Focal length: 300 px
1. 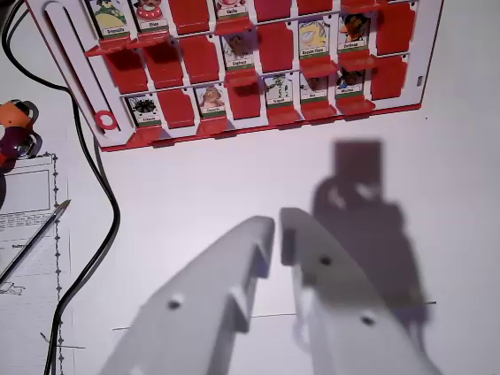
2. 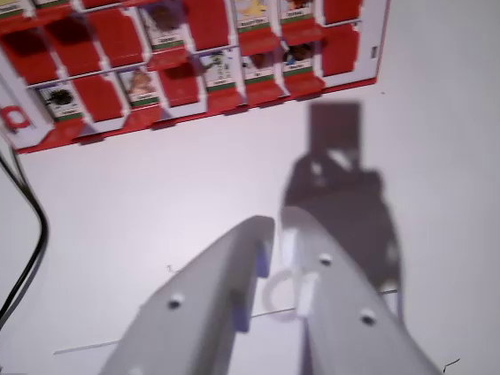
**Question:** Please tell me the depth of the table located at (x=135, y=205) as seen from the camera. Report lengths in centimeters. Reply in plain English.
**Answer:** Estimated at 26.5 cm.

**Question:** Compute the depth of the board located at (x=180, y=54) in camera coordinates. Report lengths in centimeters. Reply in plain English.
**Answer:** Somewhere near 21.9 cm.

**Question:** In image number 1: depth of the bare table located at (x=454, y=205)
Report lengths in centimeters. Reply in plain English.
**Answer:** Around 28.6 cm.

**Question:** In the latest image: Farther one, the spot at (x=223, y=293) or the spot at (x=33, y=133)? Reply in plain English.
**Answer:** I'd go with the spot at (x=33, y=133).

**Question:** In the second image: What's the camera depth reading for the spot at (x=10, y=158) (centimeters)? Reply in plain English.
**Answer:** It's about 26.5 cm away.

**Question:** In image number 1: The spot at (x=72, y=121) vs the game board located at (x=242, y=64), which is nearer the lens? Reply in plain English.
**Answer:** It looks like the game board located at (x=242, y=64) is nearer.

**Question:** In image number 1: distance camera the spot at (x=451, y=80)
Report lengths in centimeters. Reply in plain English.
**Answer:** The spot at (x=451, y=80) sits about 29.6 cm away.

